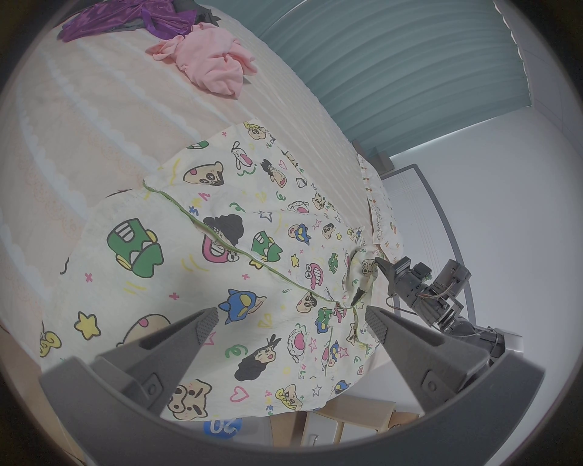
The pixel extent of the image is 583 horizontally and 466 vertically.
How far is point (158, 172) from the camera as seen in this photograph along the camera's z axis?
0.127 meters

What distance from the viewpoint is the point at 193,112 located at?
0.562 ft

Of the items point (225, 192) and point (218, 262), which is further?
point (225, 192)

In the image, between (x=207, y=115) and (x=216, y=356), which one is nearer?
(x=216, y=356)

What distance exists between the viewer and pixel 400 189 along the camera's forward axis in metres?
1.130

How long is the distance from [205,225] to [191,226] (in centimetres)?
1.5

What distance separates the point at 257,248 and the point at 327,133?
0.751m

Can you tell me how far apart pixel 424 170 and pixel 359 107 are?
31.80 inches

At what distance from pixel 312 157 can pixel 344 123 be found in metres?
1.282

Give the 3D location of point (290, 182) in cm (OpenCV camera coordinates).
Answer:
(0.0, -9.7, 29.1)

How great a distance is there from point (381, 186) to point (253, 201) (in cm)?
103.8

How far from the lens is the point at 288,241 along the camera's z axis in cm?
24.1

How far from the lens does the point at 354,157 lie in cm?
98.5

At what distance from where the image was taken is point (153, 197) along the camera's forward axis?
0.108 metres

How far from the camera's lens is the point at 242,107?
25.7cm

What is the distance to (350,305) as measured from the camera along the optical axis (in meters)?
0.325

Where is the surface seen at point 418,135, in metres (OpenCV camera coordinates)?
(1.297, -0.989, 1.151)

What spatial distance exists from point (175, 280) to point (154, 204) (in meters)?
0.069

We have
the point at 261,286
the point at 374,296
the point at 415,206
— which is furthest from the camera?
the point at 415,206

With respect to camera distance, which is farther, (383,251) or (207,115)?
(383,251)

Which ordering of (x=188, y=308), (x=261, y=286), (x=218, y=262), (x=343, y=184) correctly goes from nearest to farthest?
(x=188, y=308) < (x=218, y=262) < (x=261, y=286) < (x=343, y=184)

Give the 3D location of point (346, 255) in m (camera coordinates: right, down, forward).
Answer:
(0.140, 0.057, 0.379)

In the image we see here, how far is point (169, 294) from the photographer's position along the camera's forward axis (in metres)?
0.110
